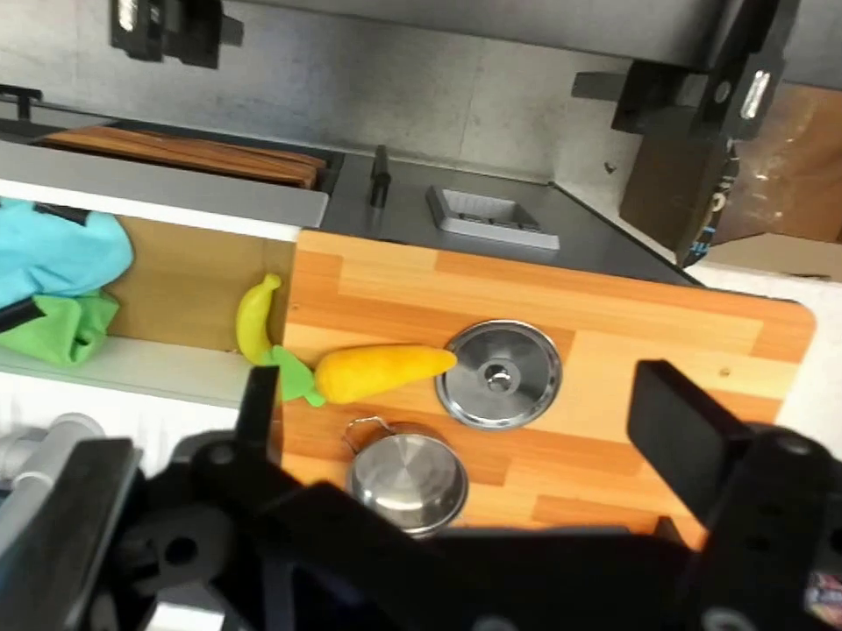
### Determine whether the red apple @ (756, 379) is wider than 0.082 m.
I can't spot any red apple.

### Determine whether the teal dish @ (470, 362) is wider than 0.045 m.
I don't see any teal dish in this image.

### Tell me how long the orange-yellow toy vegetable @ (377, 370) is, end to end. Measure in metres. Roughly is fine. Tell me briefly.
0.11 m end to end.

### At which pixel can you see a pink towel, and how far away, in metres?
I can't tell, because I don't see any pink towel.

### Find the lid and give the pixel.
(499, 375)

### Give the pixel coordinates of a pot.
(407, 477)

